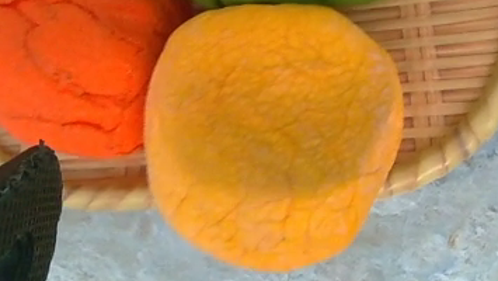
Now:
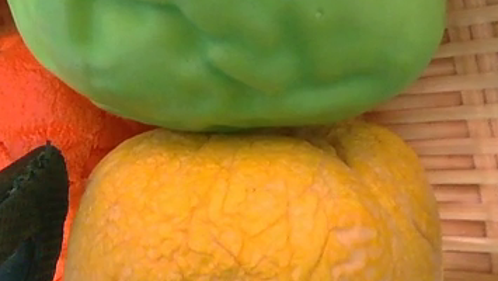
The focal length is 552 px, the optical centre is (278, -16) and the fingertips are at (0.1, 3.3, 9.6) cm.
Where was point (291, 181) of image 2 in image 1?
[340, 21]
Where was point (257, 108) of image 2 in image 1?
out of view
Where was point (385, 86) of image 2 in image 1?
out of view
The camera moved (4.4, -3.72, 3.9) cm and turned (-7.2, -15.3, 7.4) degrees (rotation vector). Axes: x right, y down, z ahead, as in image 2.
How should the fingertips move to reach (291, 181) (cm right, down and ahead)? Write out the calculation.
In image 1: (340, 21)
Lens distortion: small
Without the rotation = (340, 21) rotated by (7.2, 15.3, -7.4) degrees = (498, -67)
Shift in y = -67 - 181 = -248 px
Pixels from centre = -67 - (-16) = -51 px
Depth = (focal length * move down - pixels from centre * move ahead) / shift = (552 * (-3.72) - (-51) * 3.9) / (-248) = (-2053.44 - (-198.9)) / (-248) = -1854.54 / (-248) = 7.5 cm
Right of the camera = (x - centre x) * depth / focal length = (291 - 278) * 7.5 / 552 = 0.2 cm
Down from the camera = (y - centre y) * depth / focal length = (181 - (-16)) * 7.5 / 552 = 2.7 cm
From the fingertips = (right, down, depth) - fingertips = (0.2, 2.7, 7.5) - (0.1, 3.3, 9.6) = (0.1, -0.6, -2.1) cm
Would closing now pinch that exact spot? maybe
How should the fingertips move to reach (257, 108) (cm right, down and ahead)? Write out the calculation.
In image 1: out of view, so can't triangulate
Depth ~ 7.6 cm
Right of the camera = (x - centre x) * depth / focal length = (257 - 278) * 7.6 / 552 = -0.3 cm
Down from the camera = (y - centre y) * depth / focal length = (108 - (-16)) * 7.6 / 552 = 1.7 cm
From the fingertips = (right, down, depth) - fingertips = (-0.3, 1.7, 7.6) - (0.1, 3.3, 9.6) = (-0.4, -1.6, -2.0) cm
Would closing now pinch that exact spot? no
